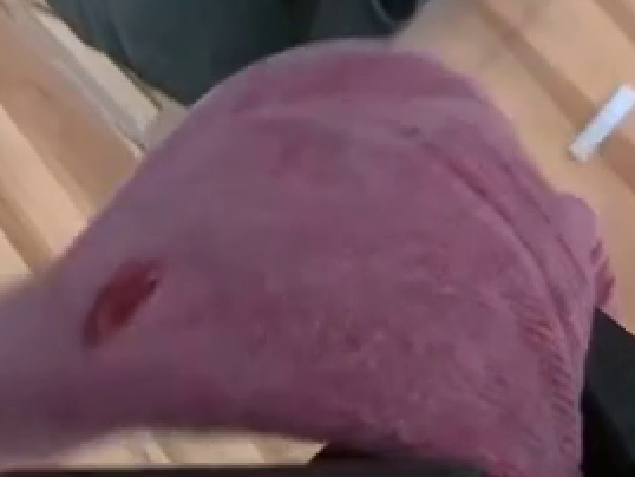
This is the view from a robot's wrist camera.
Tell which is farther away: the point at (81, 114) or the point at (468, 419). Tell me briefly. -> The point at (81, 114) is further away.
How far apart are the point at (81, 114) and the point at (480, 284) in real space, point to point? Tell me briefly. -> Just about 38.7 centimetres.
Going by depth from the camera, is the point at (206, 69) the nearer one relative to the point at (603, 426)? Write 1 for yes and 0 for no. -> 0
Please report the distance between the lens and the point at (622, 190). Tell me briefly. -> Roughly 33.0 centimetres from the viewpoint.
Between the point at (603, 152) and the point at (480, 284), which is at greater depth? Tell me briefly. -> The point at (603, 152) sits farther back.
